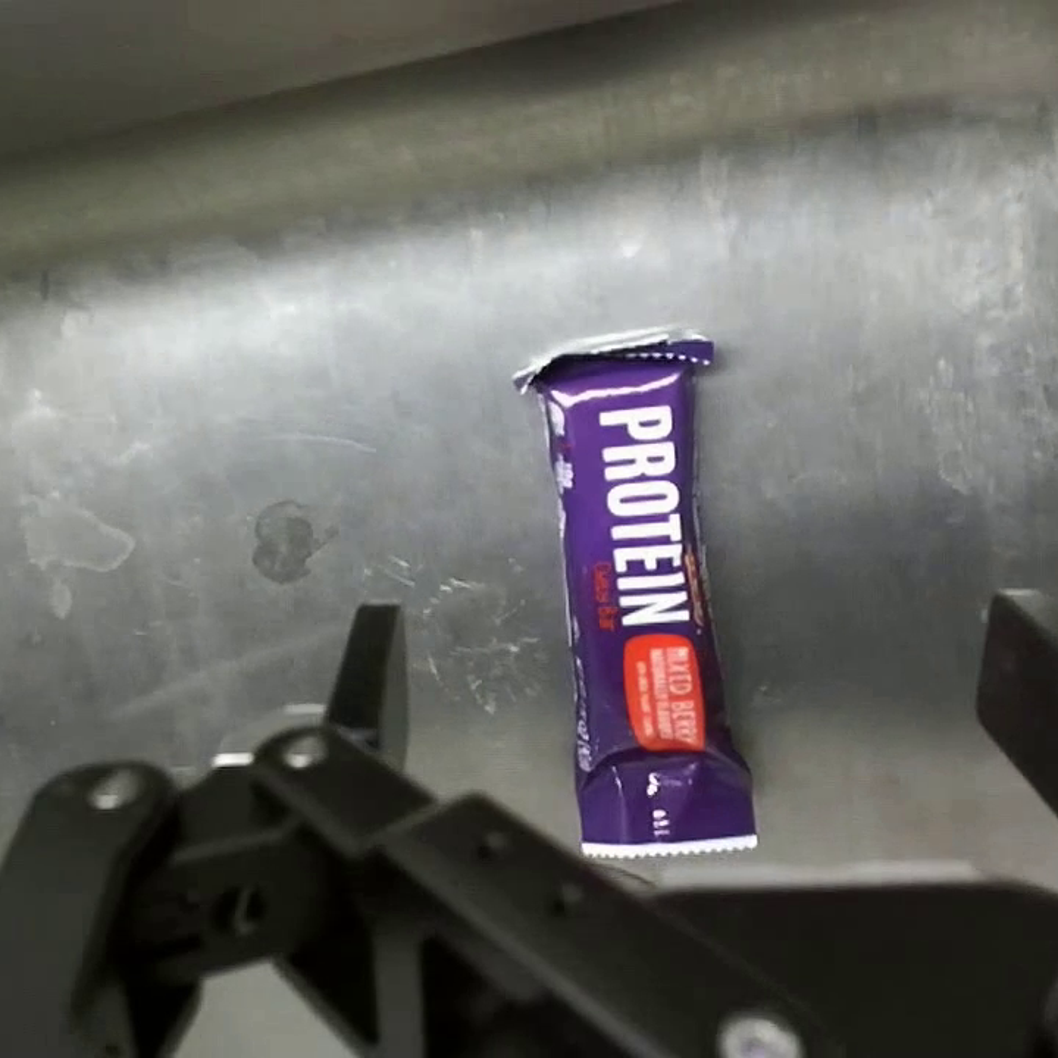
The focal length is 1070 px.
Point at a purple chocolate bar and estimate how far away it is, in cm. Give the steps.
Location: (661, 776)
Edge pixels: (612, 335), (657, 853)
Apparent span = sqrt((657 - 612)^2 + (853 - 335)^2) = 520 px
Actual span ≈ 14.0 cm
Depth = focal length * actual span / apparent span = 1070 * 14.0 / 520 = 28.8 cm
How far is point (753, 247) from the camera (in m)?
0.269
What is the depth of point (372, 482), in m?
0.300
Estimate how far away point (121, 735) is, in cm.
33.1
